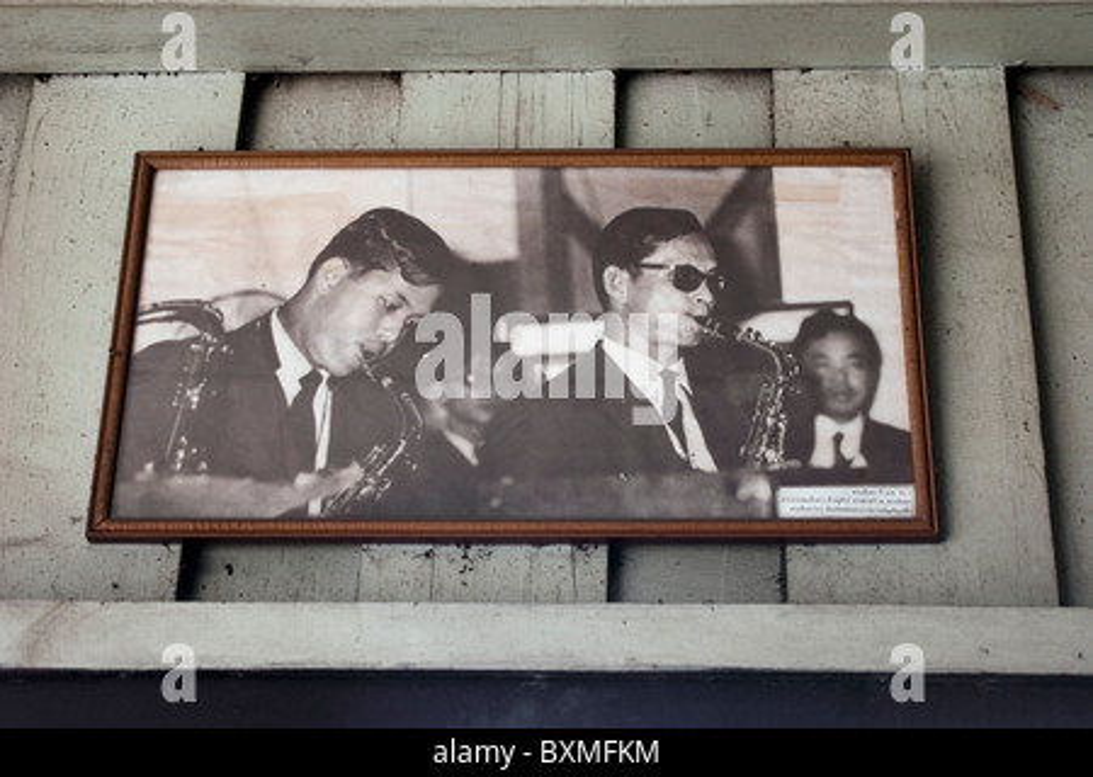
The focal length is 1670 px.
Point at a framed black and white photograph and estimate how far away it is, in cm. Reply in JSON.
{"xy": [518, 346], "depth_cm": 162.4}
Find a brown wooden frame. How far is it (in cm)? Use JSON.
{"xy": [518, 528], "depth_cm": 156.1}
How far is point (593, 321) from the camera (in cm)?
163.4
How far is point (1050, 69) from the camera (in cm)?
175.2
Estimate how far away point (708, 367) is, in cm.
161.3
